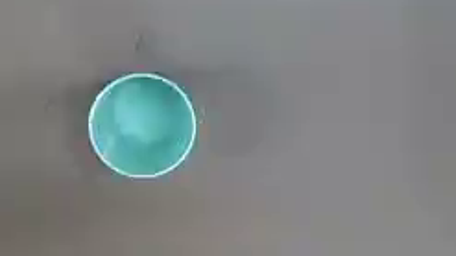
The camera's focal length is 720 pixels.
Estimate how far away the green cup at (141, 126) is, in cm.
57.2
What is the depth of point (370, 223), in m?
0.609
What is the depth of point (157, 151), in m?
0.568
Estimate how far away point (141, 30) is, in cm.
59.1
